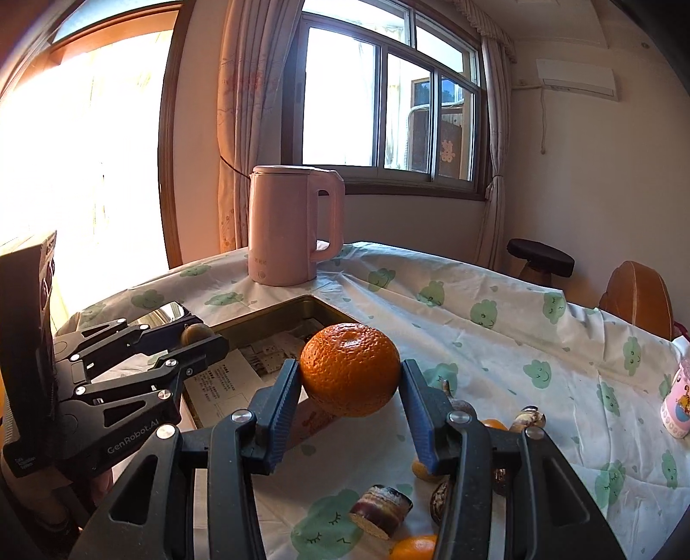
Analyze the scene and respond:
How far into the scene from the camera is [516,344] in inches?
12.63

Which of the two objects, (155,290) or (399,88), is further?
(399,88)

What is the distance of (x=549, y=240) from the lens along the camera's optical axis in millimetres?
1846

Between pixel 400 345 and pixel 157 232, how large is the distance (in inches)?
43.48

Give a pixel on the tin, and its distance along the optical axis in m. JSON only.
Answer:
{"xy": [268, 312], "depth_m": 0.315}

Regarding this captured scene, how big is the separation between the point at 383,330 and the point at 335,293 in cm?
12.7

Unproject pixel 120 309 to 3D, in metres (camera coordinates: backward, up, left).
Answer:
(-0.328, -0.022, 0.388)

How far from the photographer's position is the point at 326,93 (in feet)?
3.58

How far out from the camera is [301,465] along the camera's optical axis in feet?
0.59

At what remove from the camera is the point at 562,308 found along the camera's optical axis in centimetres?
31.8

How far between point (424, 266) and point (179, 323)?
15.31 inches

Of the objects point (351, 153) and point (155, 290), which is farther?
point (351, 153)

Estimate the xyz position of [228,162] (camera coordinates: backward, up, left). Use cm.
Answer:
(-86.5, 52.8, 46.9)

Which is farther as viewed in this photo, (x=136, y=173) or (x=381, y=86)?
(x=381, y=86)

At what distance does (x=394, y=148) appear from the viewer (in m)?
1.48

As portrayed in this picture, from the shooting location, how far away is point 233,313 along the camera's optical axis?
38.0cm

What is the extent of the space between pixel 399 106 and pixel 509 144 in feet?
3.89

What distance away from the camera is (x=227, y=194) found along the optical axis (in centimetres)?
91.7

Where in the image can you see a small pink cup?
(677,407)
